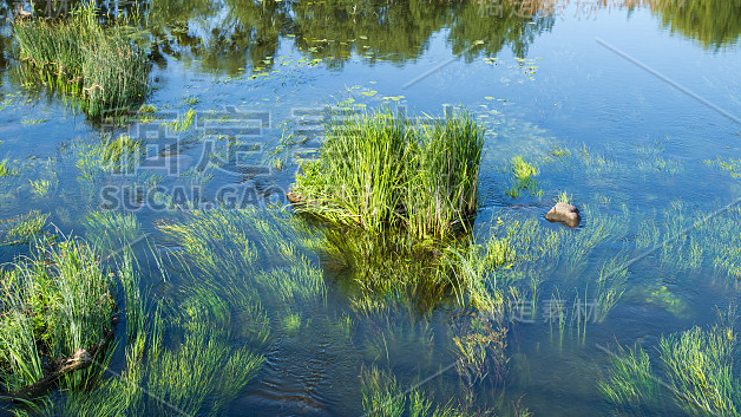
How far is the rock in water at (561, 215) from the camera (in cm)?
609.8
